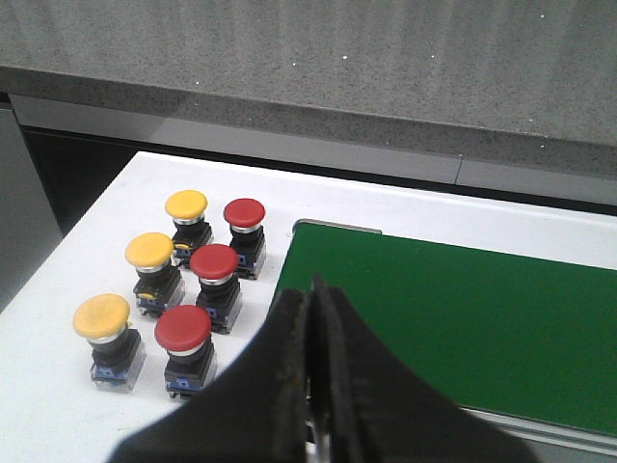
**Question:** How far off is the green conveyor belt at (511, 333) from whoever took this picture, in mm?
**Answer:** ~346 mm

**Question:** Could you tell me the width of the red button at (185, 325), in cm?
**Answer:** ~3.8 cm

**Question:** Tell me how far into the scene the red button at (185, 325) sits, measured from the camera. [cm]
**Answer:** ~33.8 cm

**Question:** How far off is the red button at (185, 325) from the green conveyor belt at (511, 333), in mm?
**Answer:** ~235 mm

